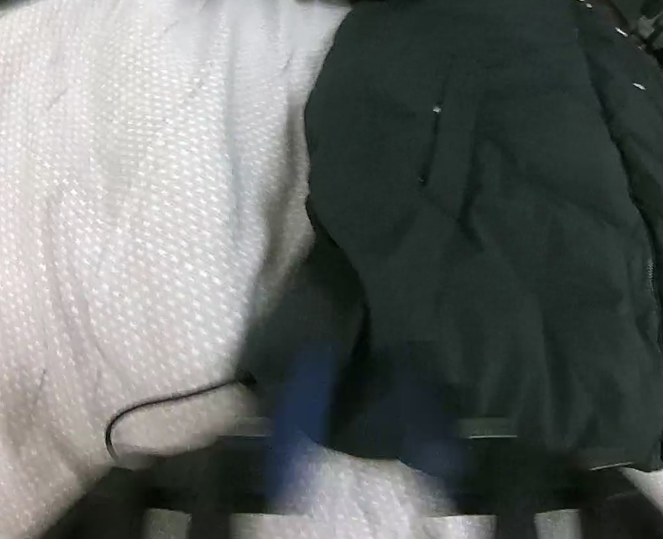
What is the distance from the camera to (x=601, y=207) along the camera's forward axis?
25.5cm

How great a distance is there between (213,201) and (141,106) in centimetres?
7.8

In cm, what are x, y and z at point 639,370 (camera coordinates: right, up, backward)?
(19.5, -6.9, -19.6)

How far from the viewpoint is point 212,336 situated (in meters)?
0.187

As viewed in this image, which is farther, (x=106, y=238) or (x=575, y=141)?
(x=575, y=141)

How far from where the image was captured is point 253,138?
23.6 centimetres

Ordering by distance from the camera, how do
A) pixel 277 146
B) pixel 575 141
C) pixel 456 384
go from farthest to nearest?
1. pixel 575 141
2. pixel 277 146
3. pixel 456 384

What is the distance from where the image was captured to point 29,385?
0.146m

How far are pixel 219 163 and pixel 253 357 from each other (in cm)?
10.6

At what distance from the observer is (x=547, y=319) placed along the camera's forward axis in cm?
20.1

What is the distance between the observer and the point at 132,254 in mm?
184

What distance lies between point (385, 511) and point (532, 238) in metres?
0.180

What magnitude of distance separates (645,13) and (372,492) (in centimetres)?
216.0

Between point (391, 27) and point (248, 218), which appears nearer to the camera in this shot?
point (248, 218)

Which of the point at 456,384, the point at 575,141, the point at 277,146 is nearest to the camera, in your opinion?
the point at 456,384

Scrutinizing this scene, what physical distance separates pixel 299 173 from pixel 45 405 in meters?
0.198

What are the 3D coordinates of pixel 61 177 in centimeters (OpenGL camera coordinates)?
(-14.9, 4.8, -18.0)

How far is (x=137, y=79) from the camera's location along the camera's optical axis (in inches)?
8.17

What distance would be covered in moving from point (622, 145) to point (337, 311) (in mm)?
353

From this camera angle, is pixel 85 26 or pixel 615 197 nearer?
pixel 85 26

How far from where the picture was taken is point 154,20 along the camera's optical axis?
0.219 meters

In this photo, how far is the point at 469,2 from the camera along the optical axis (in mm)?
323

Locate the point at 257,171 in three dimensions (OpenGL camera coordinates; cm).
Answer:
(-4.4, 5.8, -23.1)
